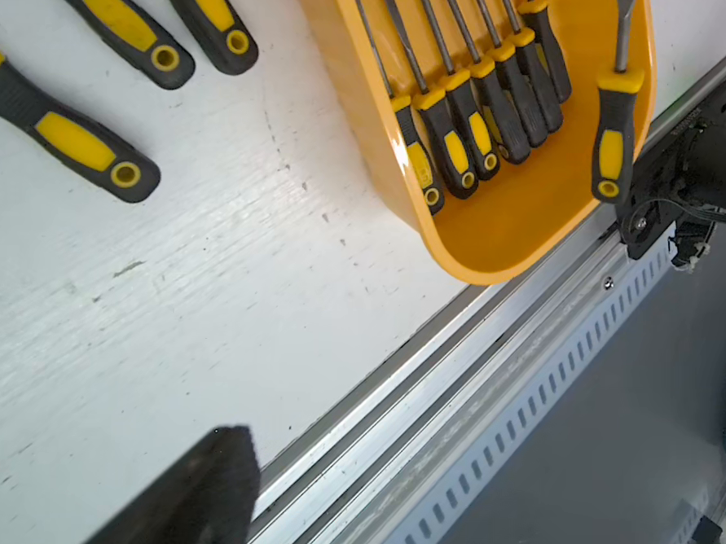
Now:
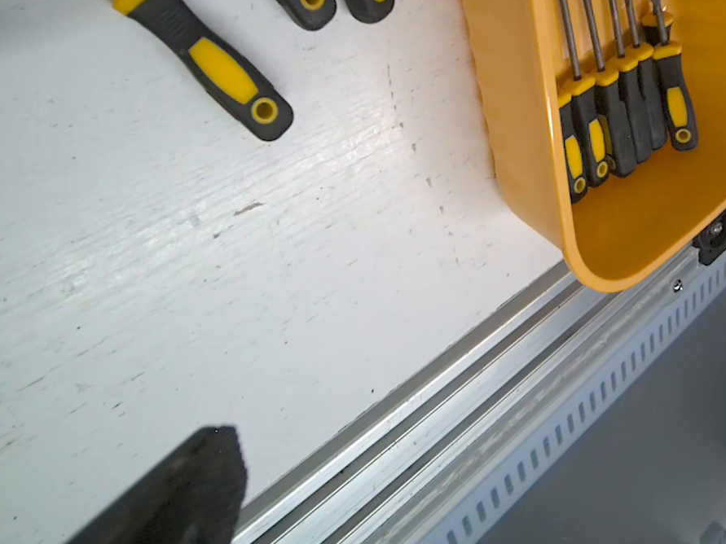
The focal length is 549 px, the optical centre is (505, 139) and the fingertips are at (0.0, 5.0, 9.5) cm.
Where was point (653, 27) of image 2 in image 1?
[531, 13]
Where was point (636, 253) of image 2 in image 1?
[523, 245]
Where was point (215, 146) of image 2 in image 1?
[83, 213]
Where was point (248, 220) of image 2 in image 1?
[129, 280]
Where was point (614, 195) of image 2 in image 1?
[510, 184]
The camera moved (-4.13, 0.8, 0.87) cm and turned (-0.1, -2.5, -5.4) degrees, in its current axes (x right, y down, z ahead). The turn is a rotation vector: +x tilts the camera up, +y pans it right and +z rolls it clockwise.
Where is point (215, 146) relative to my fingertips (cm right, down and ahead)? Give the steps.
Match in image 1: (83, 213)
Lens distortion: small
Corrected for the turn = (83, 213) rotated by (0.1, 2.5, 5.4) degrees = (115, 172)
Parallax in x = 115 - 215 = -100 px
Pixels from centre = 115 - 505 = -390 px
Depth = (focal length × move right - pixels from centre × move ahead) / parallax = (549 × (-4.13) - (-390) × 0.87) / (-100) = (-2267.37 - (-339.3)) / (-100) = -1928.07 / (-100) = 19.3 cm
Right of the camera = (x - centre x) × depth / focal length = (215 - 505) × 19.3 / 549 = -10.2 cm
Down from the camera = (y - centre y) × depth / focal length = (146 - 139) × 19.3 / 549 = 0.2 cm
Offset = (right, down, depth) - fingertips = (-10.2, 0.2, 19.3) - (0.0, 5.0, 9.5) = (-10.2, -4.8, 9.8) cm
Between the fingers? no
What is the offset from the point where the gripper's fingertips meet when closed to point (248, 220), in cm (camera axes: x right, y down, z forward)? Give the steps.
Match in image 1: (129, 280)
Lens distortion: small
Corrected for the turn = (129, 280) rotated by (0.1, 2.5, 5.4) degrees = (152, 241)
Parallax in x = 152 - 248 = -96 px
Pixels from centre = 152 - 505 = -353 px
Depth = (focal length × move right - pixels from centre × move ahead) / parallax = (549 × (-4.13) - (-353) × 0.87) / (-96) = (-2267.37 - (-307.11)) / (-96) = -1960.26 / (-96) = 20.4 cm
Right of the camera ≈ -9.6 cm
Down from the camera ≈ 2.8 cm
Offset = (right, down, depth) - fingertips = (-9.6, 2.8, 20.4) - (0.0, 5.0, 9.5) = (-9.6, -2.2, 10.9) cm
Between the fingers? no
